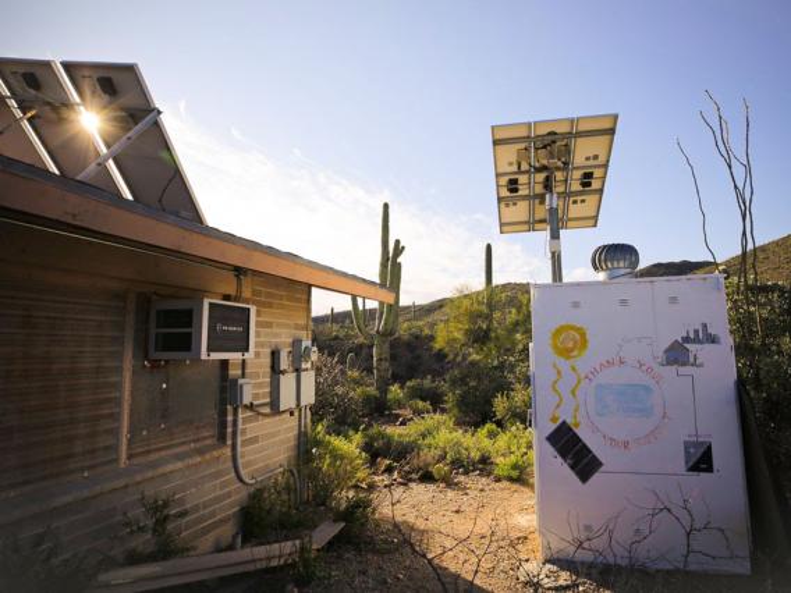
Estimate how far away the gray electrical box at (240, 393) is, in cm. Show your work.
Edge pixels: (240, 377), (240, 406)
Actual size: about 26.8 cm
Apparent size = 406 - 377 = 29 px
Focal length: about 510 px
Depth = focal length * actual size / apparent size = 510 * 26.8 / 29 = 471.3 cm
